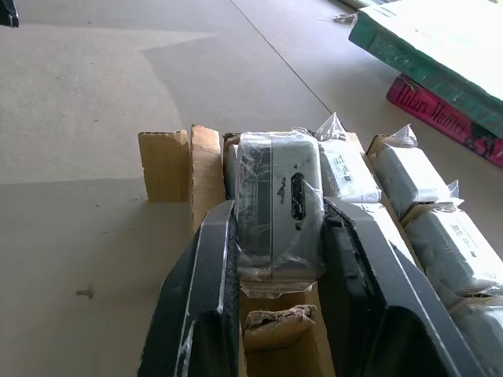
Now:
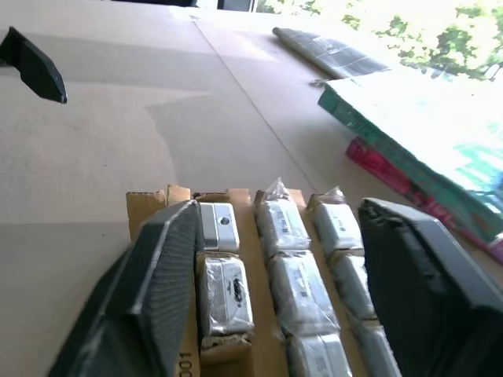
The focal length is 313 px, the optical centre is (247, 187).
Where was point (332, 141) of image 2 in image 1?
[368, 84]
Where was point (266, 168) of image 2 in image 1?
[294, 117]
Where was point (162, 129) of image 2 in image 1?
[163, 76]
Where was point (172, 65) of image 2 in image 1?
[170, 4]
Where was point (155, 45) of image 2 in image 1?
out of view
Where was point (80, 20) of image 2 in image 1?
out of view
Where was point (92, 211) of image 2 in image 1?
[83, 177]
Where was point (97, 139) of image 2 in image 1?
[84, 90]
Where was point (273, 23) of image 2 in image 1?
out of view
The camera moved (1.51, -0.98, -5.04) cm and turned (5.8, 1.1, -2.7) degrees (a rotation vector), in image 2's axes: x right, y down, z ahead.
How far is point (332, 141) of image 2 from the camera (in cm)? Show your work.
Same point in image 1: (368, 84)
Lens distortion: small
Corrected for the turn = (368, 84) rotated by (-5.8, -1.1, 2.7) degrees = (362, 124)
Disparity in x = 362 − 332 = 30 px
Pixels from centre = 362 − 247 = 115 px
Depth = (focal length × move right − pixels from centre × move ahead) ÷ disparity = (313 × 1.51 − 115 × (-5.04)) ÷ 30 = (472.63 − (-579.6)) ÷ 30 = 1052.23 ÷ 30 = 35.1 cm
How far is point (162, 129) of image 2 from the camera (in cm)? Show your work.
Same point in image 1: (163, 76)
Lens distortion: small
Corrected for the turn = (163, 76) rotated by (-5.8, -1.1, 2.7) degrees = (164, 106)
Disparity in y = 106 − 129 = -23 px
Pixels from centre = 106 − 187 = -81 px
Depth = (focal length × move down − pixels from centre × move ahead) ÷ disparity = (313 × (-0.98) − (-81) × (-5.04)) ÷ (-23) = (-306.74 − 408.24) ÷ (-23) = -714.98 ÷ (-23) = 31.1 cm
